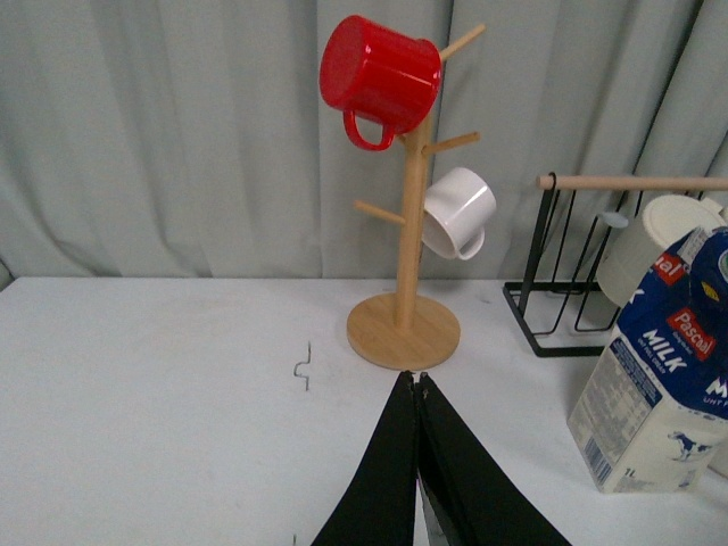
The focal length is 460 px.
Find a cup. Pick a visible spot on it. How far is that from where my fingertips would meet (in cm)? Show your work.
Where the fingertips would meet: at (403, 375), depth ≈ 10.2 cm
Cup: at (380, 73), depth ≈ 31.9 cm
Forward = object depth - fingertip depth = 31.9 - 10.2 = 21.7 cm
Right of the fingertips ≈ 0.3 cm
Down from the fingertips ≈ -16.7 cm
Straight-line distance = √(forward² + right² + down²) = √(21.7² + 0.3² + (-16.7)²) = 27.4 cm
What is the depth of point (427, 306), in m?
0.535
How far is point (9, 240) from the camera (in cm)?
55.5
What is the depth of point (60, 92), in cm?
43.2
